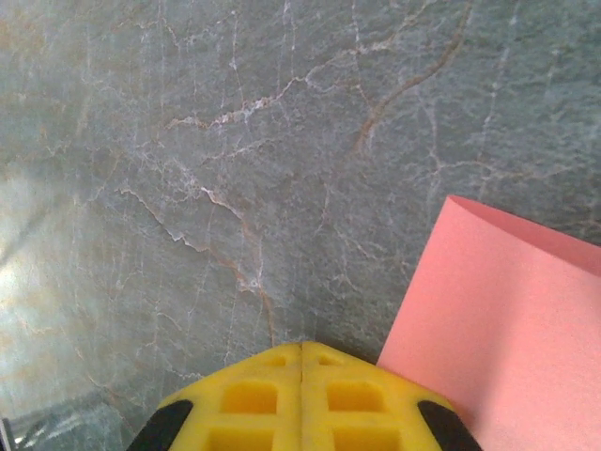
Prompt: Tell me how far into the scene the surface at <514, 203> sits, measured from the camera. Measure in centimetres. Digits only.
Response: 6.6

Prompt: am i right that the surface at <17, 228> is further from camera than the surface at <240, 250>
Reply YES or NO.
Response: YES

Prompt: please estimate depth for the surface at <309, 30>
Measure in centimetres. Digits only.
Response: 9.6

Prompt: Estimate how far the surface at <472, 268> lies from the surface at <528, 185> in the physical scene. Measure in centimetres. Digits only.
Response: 1.7

